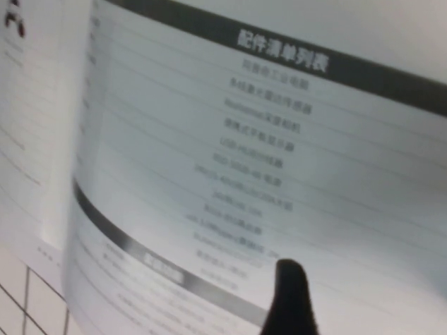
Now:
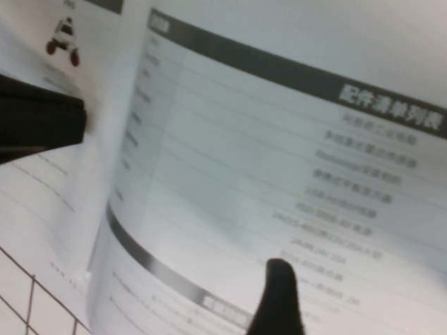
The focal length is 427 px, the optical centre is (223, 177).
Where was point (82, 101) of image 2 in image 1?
moved
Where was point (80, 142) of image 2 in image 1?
moved
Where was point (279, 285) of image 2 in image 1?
on the gripper
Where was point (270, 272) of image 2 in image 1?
on the gripper
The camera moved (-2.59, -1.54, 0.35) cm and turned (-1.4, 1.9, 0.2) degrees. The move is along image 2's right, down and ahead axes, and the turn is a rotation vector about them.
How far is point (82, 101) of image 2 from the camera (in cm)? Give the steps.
Match in image 1: it moved, so can't triangulate
Depth by eye ≈ 21.9 cm
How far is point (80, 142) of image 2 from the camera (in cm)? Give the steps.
Match in image 1: it moved, so can't triangulate
Depth by eye ≈ 22.5 cm
